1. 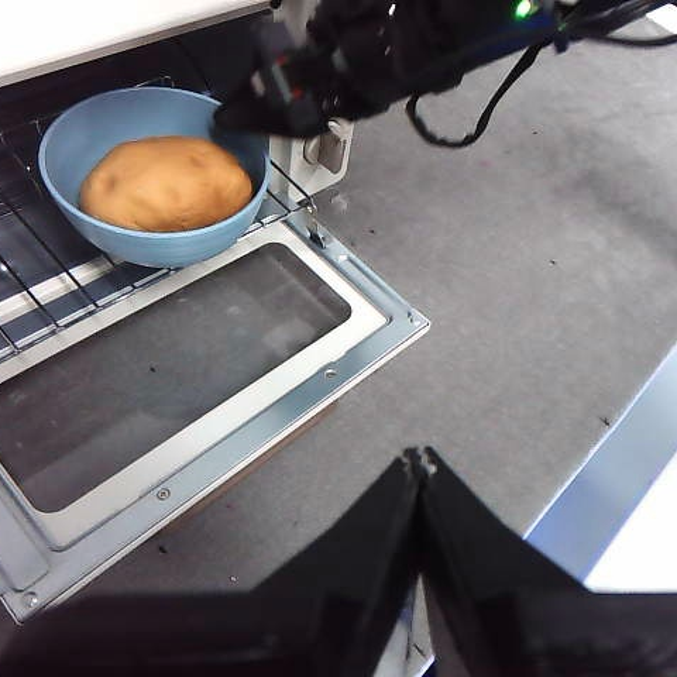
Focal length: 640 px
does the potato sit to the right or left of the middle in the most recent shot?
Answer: Left
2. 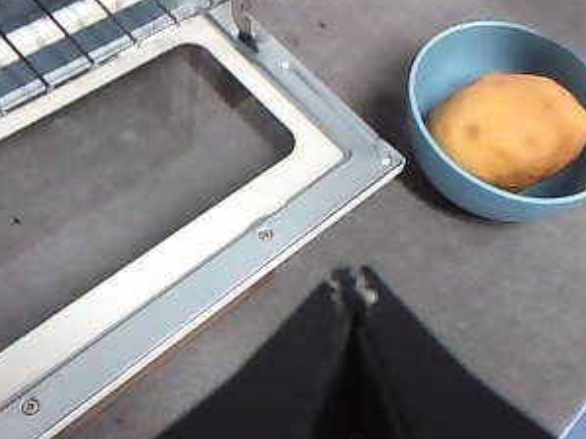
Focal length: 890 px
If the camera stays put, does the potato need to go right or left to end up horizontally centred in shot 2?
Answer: Left
